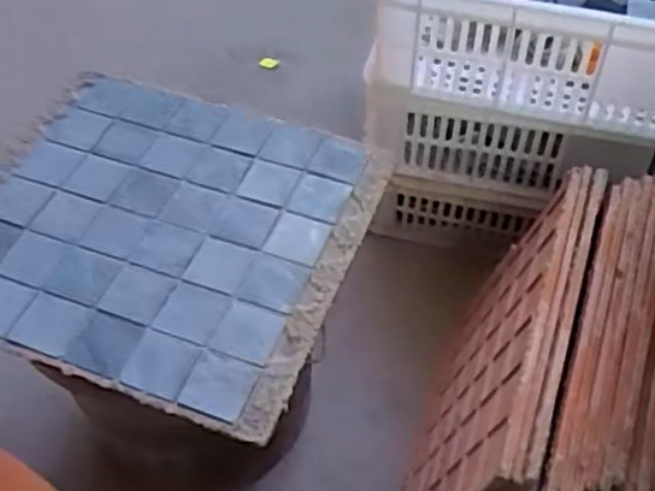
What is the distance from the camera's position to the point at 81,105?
0.792m

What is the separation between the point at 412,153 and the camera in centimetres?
100.4

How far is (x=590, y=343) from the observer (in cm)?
68.1

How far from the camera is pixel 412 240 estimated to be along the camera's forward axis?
1.158m

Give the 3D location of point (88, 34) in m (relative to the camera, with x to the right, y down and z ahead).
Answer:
(-0.525, -0.464, 1.711)

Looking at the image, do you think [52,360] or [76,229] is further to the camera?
[76,229]

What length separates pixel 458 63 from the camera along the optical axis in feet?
2.919

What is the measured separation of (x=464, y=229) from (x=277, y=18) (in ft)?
2.126

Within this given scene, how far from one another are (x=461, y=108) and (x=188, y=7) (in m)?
0.891

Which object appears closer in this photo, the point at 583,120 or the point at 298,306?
the point at 298,306

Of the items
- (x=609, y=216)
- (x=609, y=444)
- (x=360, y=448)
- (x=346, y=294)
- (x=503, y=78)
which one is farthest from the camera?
(x=346, y=294)

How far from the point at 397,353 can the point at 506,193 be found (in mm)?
255

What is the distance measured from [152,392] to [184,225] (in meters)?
0.164

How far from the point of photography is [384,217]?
45.01 inches

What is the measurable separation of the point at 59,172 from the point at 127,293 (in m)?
0.151

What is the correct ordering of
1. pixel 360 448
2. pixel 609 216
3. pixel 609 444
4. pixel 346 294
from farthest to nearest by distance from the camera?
pixel 346 294 → pixel 360 448 → pixel 609 216 → pixel 609 444

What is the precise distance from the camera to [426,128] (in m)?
0.972

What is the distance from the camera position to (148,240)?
0.707m

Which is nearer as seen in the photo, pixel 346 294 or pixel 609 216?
pixel 609 216

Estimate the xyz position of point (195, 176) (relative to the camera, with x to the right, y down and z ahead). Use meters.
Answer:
(-0.125, -0.066, 0.748)

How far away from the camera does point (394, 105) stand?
3.076 feet

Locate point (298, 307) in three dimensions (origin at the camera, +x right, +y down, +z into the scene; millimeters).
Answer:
(-25, 53, 677)

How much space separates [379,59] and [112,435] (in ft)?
1.615
